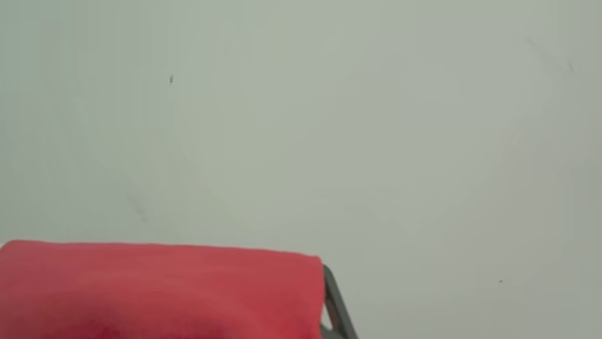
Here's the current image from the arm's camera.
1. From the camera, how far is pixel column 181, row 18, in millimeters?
465
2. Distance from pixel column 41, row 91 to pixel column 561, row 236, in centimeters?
67.8
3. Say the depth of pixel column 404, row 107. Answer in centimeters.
50.7
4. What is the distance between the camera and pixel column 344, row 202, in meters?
0.524
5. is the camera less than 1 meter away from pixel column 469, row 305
Yes
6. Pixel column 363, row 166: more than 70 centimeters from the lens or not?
No
